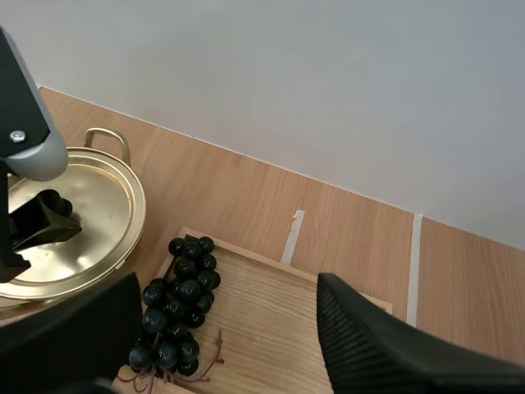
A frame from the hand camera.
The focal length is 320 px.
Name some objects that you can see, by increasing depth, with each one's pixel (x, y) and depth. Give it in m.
- dark grape bunch: [165, 348], 0.284 m
- gold metal pot: [107, 198], 0.336 m
- wooden tray: [263, 309], 0.356 m

